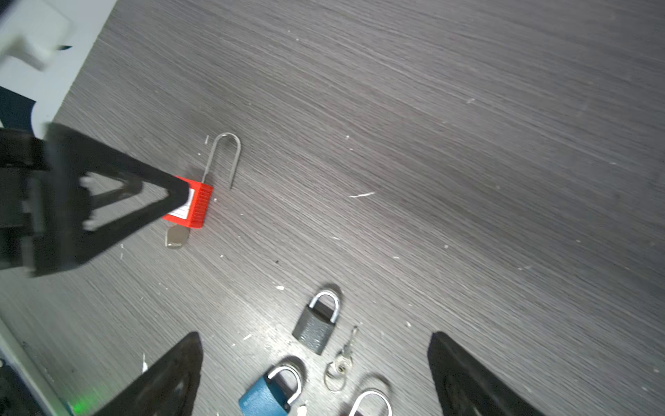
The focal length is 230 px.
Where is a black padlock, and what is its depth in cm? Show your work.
Position in the image: (315, 325)
Endpoints: (303, 311), (334, 327)
Size in the image = sqrt((334 - 303)^2 + (327 - 311)^2) = 35 px
Real size: about 3.1 cm
Depth = focal length * real size / size in the image = 230 * 3.1 / 35 = 20.4 cm
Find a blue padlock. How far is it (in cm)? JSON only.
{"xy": [264, 400], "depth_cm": 20.8}
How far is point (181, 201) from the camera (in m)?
0.175
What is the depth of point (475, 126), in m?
0.208
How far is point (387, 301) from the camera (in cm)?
20.8
